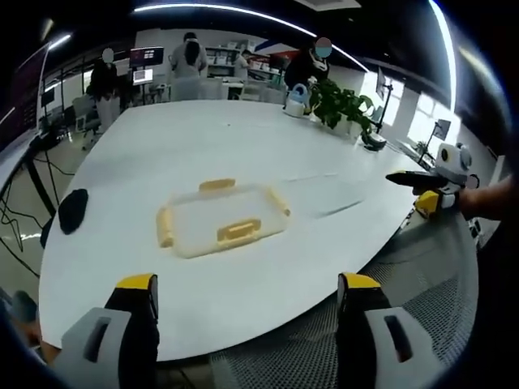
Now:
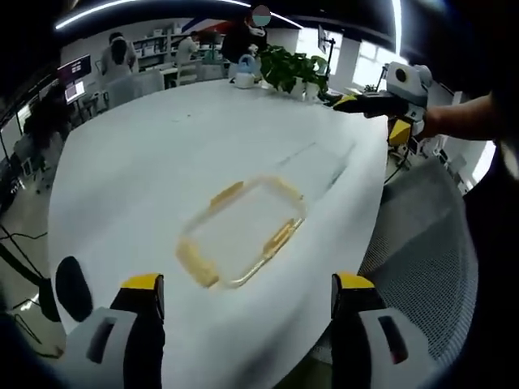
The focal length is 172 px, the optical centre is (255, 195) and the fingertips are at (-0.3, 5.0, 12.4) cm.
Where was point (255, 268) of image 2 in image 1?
[207, 251]
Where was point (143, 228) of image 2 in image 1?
[144, 191]
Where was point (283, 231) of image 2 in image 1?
[243, 227]
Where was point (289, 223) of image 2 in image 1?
[254, 223]
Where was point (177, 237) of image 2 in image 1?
[163, 204]
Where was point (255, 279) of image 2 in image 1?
[203, 259]
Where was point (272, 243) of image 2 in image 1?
[226, 232]
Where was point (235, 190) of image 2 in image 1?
[226, 186]
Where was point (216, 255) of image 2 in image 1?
[183, 228]
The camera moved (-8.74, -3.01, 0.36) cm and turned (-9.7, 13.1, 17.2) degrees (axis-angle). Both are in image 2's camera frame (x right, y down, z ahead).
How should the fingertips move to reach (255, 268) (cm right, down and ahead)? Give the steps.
Match in image 1: (207, 251)
Lens distortion: small
Corrected for the turn = (207, 251) rotated by (9.7, -13.1, -17.2) degrees = (181, 242)
Shift in x = 181 - 255 = -74 px
Pixels from centre = 181 - 255 = -74 px
Depth = (focal length * move right - pixels from centre * move ahead) / shift = (172 * (-8.74) - (-74) * 0.36) / (-74) = (-1503.28 - (-26.64)) / (-74) = -1476.64 / (-74) = 20.0 cm
Right of the camera ~ 0.1 cm
Down from the camera ~ 9.0 cm
Offset = (right, down, depth) - fingertips = (0.1, 9.0, 20.0) - (-0.3, 5.0, 12.4) = (0.4, 4.0, 7.6) cm
Between the fingers? no
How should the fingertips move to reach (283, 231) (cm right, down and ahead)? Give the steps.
Match in image 1: (243, 227)
Lens distortion: small
Corrected for the turn = (243, 227) rotated by (9.7, -13.1, -17.2) degrees = (209, 207)
Shift in x = 209 - 283 = -74 px
Pixels from centre = 209 - 255 = -46 px
Depth = (focal length * move right - pixels from centre * move ahead) / shift = (172 * (-8.74) - (-46) * 0.36) / (-74) = (-1503.28 - (-16.56)) / (-74) = -1486.72 / (-74) = 20.1 cm
Right of the camera = (x - centre x) * depth / focal length = (283 - 255) * 20.1 / 172 = 3.3 cm
Down from the camera = (y - centre y) * depth / focal length = (231 - 195) * 20.1 / 172 = 4.2 cm
Offset = (right, down, depth) - fingertips = (3.3, 4.2, 20.1) - (-0.3, 5.0, 12.4) = (3.6, -0.8, 7.7) cm
Between the fingers? no
